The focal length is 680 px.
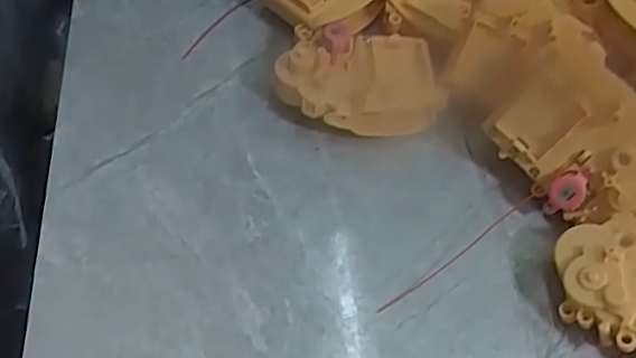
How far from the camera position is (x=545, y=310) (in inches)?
14.43

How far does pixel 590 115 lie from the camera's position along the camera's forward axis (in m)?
0.37

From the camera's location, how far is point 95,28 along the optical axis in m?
0.50

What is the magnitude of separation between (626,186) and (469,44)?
12.6cm

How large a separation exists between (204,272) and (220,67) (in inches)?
5.99

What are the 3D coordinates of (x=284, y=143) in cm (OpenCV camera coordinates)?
(-2.1, -2.2, 42.3)

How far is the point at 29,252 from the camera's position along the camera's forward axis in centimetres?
37.0

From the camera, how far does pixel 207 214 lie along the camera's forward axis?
0.39m

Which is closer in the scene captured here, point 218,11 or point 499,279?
point 499,279

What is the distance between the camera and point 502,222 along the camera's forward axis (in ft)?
1.28

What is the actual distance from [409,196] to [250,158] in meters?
0.10

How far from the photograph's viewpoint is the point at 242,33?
1.575 feet

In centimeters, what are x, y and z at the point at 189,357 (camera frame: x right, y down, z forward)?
(-6.5, 9.1, 34.4)

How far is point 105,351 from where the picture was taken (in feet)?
1.12

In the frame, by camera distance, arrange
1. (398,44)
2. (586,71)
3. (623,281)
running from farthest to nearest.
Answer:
(398,44) > (586,71) > (623,281)

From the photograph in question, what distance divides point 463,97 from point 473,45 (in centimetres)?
3.3

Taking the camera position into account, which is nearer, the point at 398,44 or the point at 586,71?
the point at 586,71

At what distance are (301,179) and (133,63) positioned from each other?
6.01 inches

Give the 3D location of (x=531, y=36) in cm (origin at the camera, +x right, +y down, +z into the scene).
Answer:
(12.6, -8.4, 40.0)

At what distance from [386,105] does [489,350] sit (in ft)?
0.52

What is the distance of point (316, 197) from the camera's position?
405 mm

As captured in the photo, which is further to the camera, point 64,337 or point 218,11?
point 218,11

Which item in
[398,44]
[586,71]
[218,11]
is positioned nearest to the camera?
[586,71]
